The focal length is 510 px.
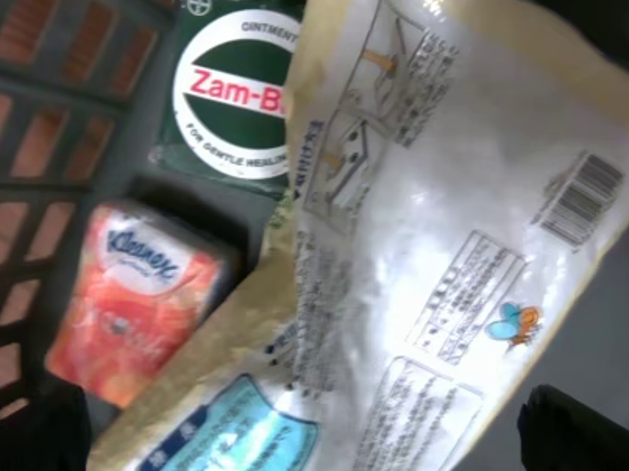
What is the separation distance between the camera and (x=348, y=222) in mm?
134

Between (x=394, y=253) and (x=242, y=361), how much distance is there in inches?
1.98

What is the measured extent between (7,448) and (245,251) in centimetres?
13.4

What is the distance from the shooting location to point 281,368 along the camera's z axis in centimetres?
13.7

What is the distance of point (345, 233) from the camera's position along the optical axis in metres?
0.134

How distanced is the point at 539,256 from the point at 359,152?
0.057 m

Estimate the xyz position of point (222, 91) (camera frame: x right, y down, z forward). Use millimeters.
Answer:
(-31, -49, 171)

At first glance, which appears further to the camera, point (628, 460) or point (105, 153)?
point (105, 153)

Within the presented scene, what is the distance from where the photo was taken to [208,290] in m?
0.183

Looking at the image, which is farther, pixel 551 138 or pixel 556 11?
pixel 556 11

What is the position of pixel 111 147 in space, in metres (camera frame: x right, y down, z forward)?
(-0.078, -0.034, 0.193)

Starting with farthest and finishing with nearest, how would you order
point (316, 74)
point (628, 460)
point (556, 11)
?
1. point (556, 11)
2. point (316, 74)
3. point (628, 460)

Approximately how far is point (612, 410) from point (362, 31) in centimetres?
15.5

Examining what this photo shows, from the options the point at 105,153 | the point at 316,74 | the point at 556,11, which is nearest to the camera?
the point at 316,74

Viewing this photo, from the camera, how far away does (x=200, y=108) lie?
17.2 cm

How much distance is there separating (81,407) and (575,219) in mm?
129

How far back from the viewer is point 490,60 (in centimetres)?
13.6

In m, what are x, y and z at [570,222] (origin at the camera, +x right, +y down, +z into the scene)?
(0.069, -0.004, 0.139)

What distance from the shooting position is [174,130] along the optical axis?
6.87 inches

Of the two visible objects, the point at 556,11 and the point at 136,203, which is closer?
the point at 556,11

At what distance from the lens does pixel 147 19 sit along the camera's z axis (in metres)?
0.171

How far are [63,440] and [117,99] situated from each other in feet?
0.426

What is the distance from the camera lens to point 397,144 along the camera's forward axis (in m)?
0.135
